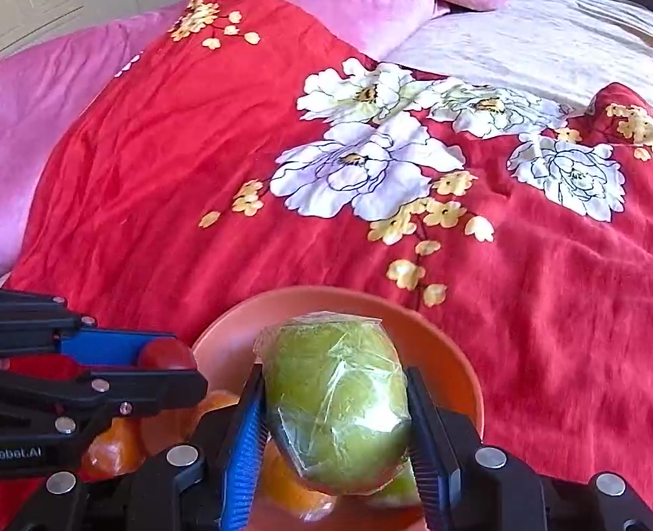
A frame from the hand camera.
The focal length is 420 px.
Q1. Need depth of pixel [241, 514] from the camera. A rough figure will do.
A1. About 7 centimetres.

Q2. What's the camera's distance to pixel [177, 26]? A rough figure will do.
A2. About 41 centimetres.

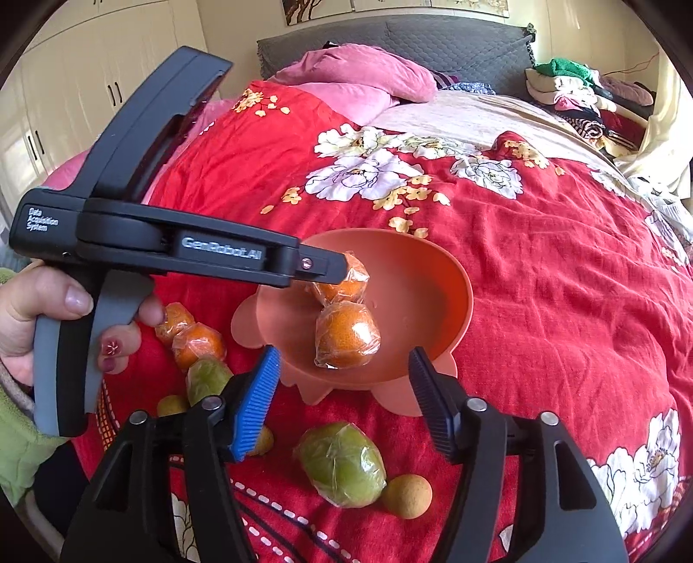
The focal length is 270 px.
Q3. Need depth of pixel [220, 338] from the camera. A rough figure will do.
A3. About 19 centimetres.

Q4. What's the camera's distance to pixel [380, 425]? A rough figure will do.
A4. About 14 centimetres.

